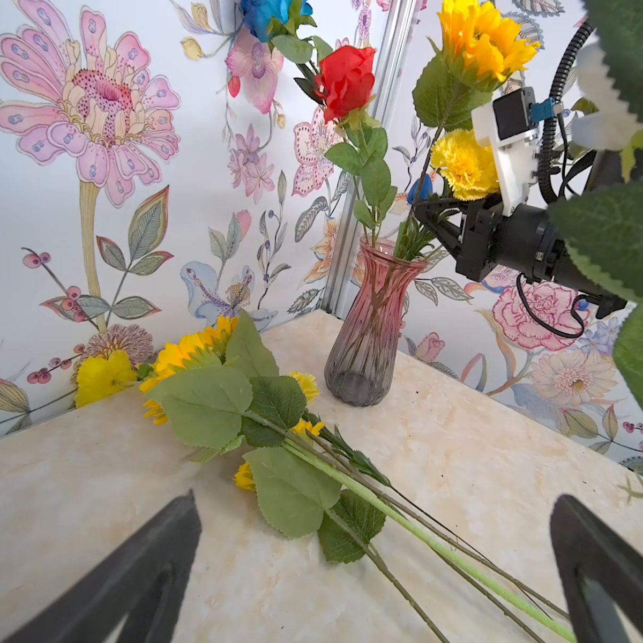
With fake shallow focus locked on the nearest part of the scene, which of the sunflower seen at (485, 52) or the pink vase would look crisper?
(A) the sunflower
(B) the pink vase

(A) the sunflower

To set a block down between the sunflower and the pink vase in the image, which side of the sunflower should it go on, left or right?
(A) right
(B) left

(B) left

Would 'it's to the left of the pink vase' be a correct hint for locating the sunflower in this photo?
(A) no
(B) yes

(A) no

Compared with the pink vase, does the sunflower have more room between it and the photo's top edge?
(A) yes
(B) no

(B) no

